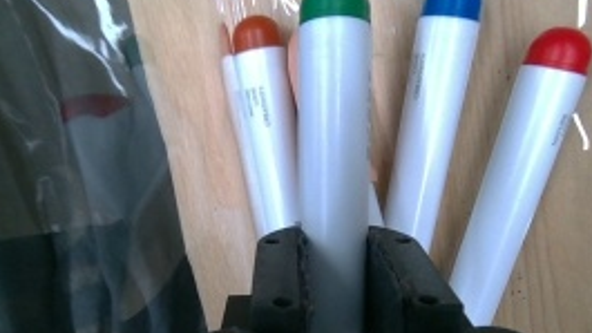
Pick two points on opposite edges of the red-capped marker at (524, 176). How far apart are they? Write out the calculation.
Real size ≈ 1.4 cm
Edges: (490, 163), (546, 185)
Apparent size = √((546 − 490)² + (185 − 163)²) = 60 px
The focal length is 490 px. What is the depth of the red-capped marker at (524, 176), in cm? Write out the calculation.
Depth = focal length × real size / apparent size = 490 × 1.4 / 60 = 11.4 cm
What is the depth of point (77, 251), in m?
0.195
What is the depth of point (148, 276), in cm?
19.0
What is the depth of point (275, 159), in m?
0.137
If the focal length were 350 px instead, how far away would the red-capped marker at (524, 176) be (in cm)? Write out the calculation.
Depth = focal length × real size / apparent size = 350 × 1.4 / 60 = 8.2 cm
